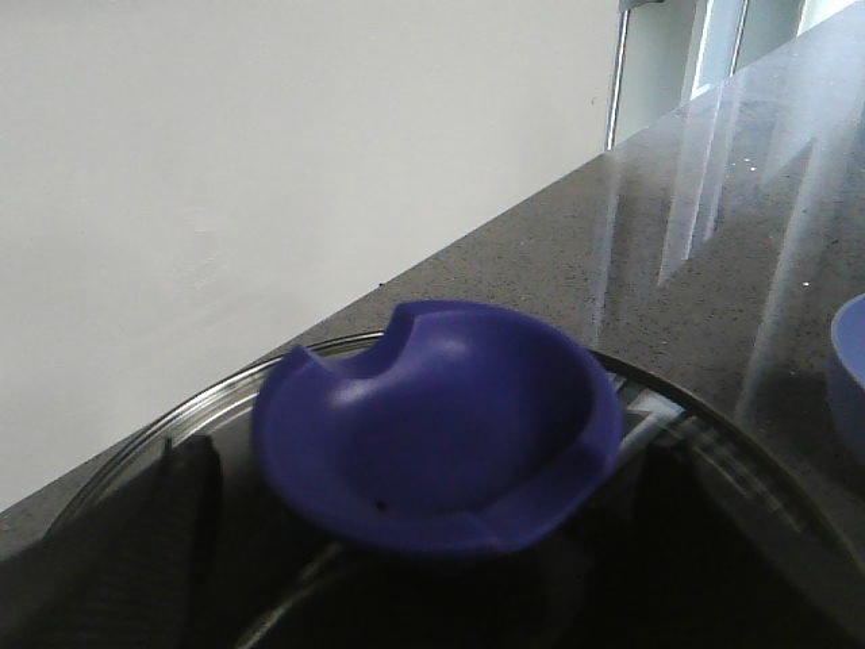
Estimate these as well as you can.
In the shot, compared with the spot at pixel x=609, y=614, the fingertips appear higher.
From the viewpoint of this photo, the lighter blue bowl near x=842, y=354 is 12.4 inches away.
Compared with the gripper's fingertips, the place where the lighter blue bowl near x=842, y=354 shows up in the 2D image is higher.
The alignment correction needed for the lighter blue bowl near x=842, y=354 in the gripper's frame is 7.6 inches right and 2.5 inches down.
